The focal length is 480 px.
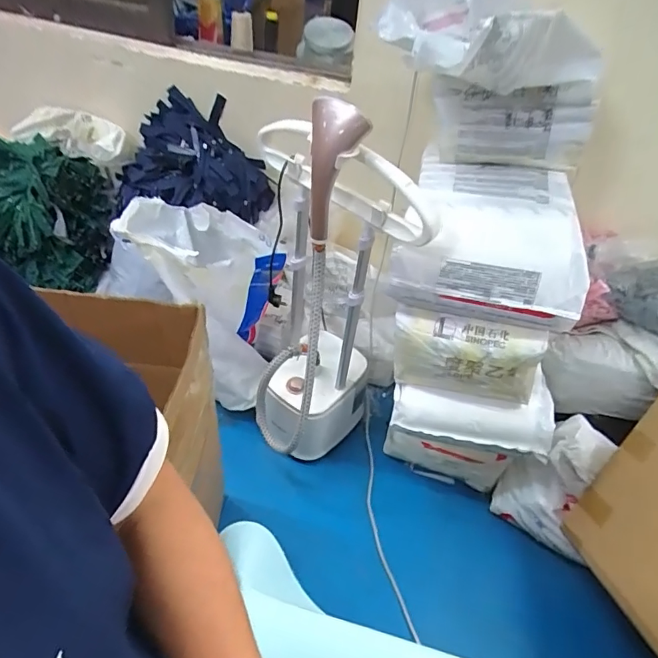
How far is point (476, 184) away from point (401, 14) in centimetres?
35.1

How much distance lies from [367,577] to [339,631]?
0.764 meters

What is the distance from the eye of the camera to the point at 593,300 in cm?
116.4

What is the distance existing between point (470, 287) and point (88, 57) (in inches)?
46.56

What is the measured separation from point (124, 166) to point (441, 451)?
1.185 meters

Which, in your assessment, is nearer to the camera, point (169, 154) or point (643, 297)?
point (643, 297)

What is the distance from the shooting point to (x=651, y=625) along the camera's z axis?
875mm

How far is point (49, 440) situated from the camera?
0.744 ft

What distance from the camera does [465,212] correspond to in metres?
0.911

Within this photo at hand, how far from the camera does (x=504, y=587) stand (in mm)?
1154

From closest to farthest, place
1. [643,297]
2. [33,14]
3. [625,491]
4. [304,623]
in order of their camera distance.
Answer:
[304,623]
[625,491]
[643,297]
[33,14]

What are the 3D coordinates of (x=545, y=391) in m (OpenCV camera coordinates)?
(0.519, 0.149, 1.143)

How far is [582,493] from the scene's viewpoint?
1113 mm

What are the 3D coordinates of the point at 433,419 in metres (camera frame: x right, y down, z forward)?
(0.250, 0.215, 1.137)

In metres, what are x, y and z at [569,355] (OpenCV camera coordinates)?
(0.589, 0.065, 1.172)

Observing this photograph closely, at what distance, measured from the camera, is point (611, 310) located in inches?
46.11

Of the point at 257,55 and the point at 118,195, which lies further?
the point at 118,195

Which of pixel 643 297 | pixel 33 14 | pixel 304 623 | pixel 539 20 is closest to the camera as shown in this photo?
pixel 304 623

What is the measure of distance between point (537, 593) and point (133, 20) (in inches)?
67.86

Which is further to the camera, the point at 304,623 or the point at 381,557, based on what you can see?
the point at 381,557

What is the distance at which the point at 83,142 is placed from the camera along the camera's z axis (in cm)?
130.0

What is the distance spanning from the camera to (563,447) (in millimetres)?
1074

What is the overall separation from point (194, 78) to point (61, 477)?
1.246 m
